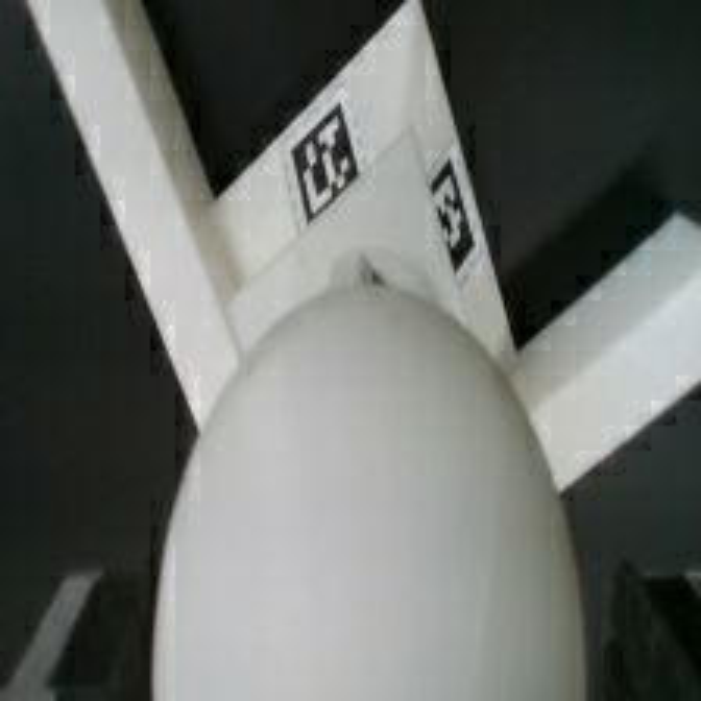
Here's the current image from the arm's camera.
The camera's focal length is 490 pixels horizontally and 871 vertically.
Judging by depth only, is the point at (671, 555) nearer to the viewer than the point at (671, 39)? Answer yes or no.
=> No.
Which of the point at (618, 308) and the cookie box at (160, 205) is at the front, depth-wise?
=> No cookie box in this image.
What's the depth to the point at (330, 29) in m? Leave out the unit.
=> 0.178
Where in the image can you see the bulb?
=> (370, 470)
